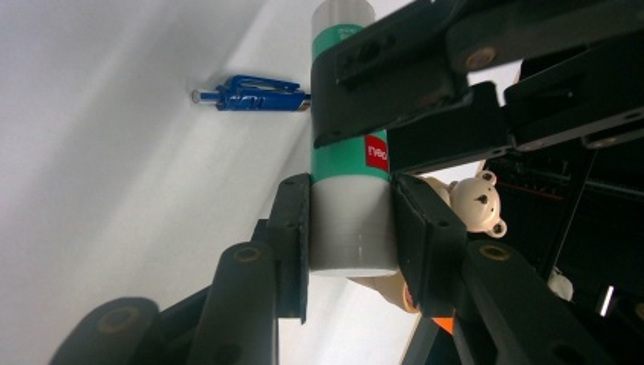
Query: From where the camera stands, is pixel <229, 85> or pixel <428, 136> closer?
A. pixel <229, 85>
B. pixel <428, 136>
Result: B. pixel <428, 136>
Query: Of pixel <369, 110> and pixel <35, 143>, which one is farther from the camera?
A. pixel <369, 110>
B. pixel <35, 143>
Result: B. pixel <35, 143>
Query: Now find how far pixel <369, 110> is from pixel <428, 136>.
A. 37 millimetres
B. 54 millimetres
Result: B. 54 millimetres
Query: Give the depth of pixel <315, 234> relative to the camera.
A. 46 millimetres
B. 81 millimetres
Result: B. 81 millimetres
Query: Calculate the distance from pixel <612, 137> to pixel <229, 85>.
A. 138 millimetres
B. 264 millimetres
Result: A. 138 millimetres
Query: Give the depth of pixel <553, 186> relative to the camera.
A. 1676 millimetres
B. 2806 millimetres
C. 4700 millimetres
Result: A. 1676 millimetres
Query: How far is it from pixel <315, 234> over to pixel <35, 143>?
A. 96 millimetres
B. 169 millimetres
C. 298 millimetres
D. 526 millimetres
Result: A. 96 millimetres
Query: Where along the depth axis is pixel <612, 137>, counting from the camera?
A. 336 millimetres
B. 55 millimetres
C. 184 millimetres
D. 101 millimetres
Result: D. 101 millimetres
